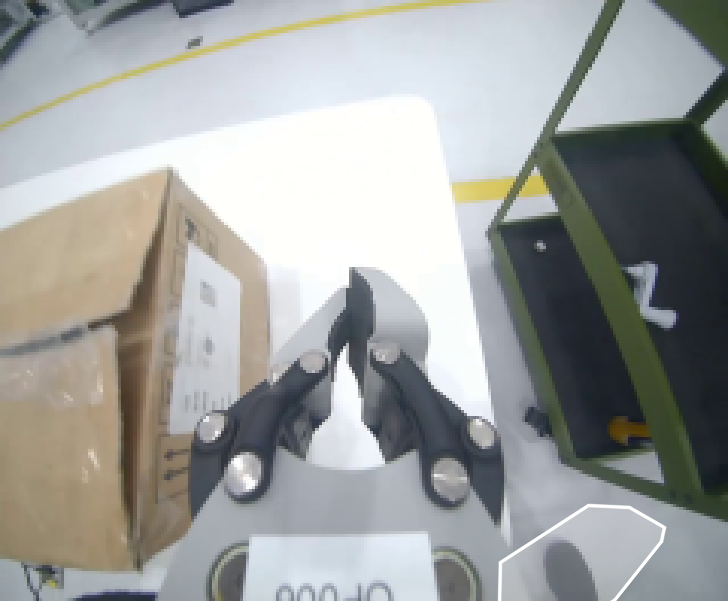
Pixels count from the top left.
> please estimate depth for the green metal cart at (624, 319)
About 0.402 meters.
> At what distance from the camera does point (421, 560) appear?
About 0.044 meters.
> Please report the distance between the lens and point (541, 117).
About 1.118 meters.
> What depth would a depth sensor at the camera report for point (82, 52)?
About 2.069 meters.
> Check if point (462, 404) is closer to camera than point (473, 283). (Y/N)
Y.
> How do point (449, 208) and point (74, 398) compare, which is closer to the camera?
Point (74, 398).
